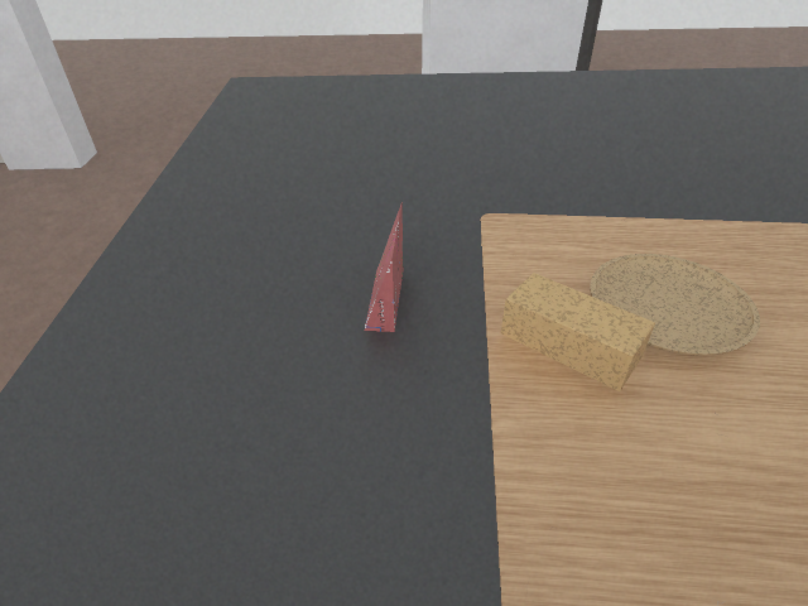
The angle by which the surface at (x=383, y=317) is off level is 90°.
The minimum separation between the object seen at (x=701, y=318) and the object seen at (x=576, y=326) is 0.8cm.
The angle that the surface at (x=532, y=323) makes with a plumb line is 0°.
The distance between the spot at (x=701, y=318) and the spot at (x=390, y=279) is 26.4cm.
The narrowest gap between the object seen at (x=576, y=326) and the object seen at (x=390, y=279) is 8.8cm.
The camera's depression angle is 40°.
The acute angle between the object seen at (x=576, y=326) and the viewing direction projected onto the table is 50°.
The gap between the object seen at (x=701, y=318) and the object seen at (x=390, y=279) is 16.7cm.
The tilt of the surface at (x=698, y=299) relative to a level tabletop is 0°.
